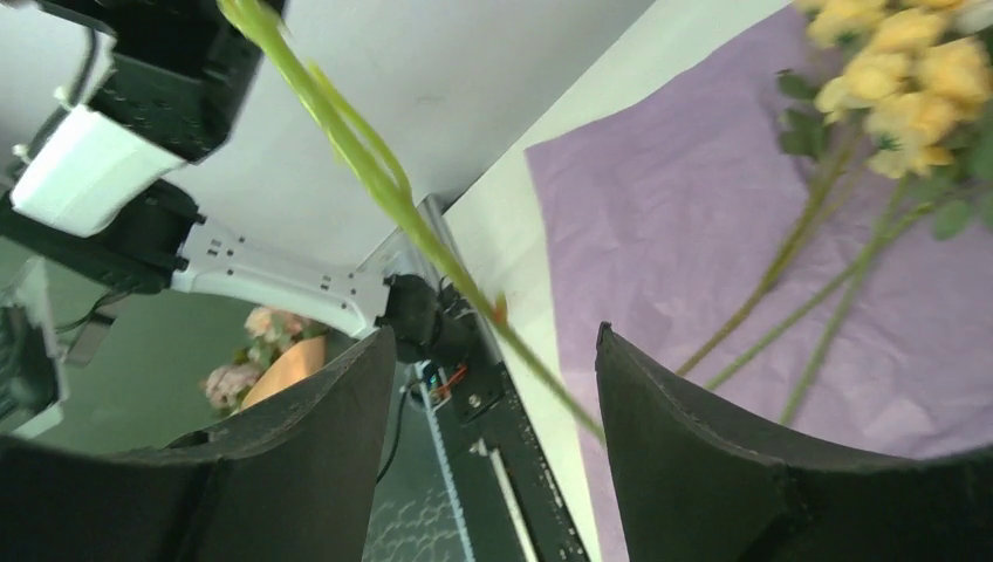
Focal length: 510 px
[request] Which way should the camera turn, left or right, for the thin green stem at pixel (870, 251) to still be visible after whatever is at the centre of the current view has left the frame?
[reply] right
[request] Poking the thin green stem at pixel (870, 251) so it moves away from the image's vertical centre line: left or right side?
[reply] left
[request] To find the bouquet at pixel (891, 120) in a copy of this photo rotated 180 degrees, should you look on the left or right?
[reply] left
